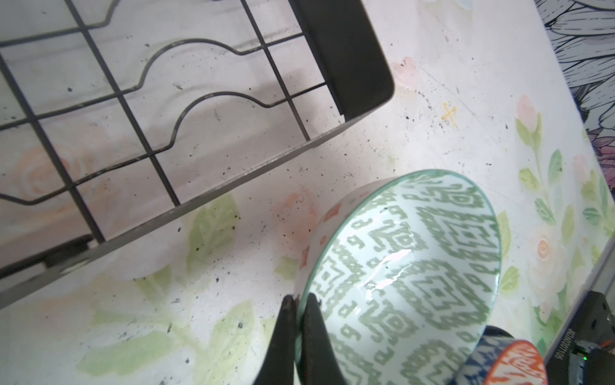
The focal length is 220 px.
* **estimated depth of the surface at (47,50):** 11.9 centimetres
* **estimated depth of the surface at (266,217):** 15.9 centimetres
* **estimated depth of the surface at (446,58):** 23.8 centimetres
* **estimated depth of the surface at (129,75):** 13.2 centimetres
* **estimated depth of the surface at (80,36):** 12.4 centimetres
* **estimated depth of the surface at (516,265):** 24.8 centimetres
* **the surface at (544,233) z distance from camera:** 27.0 centimetres
